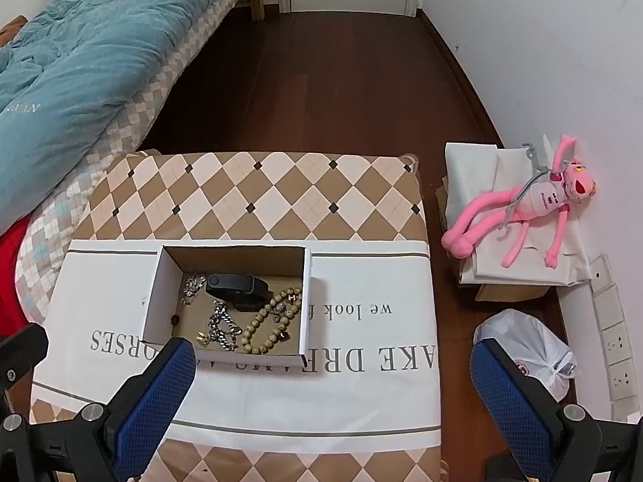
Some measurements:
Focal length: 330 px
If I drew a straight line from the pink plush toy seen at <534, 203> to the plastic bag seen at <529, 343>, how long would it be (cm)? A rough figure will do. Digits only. 34
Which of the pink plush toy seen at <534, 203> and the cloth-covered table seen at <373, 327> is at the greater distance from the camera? pink plush toy
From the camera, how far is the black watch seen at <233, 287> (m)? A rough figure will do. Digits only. 0.35
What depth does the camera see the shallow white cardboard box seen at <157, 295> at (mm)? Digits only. 341
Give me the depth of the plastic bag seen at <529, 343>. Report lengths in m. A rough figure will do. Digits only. 0.66
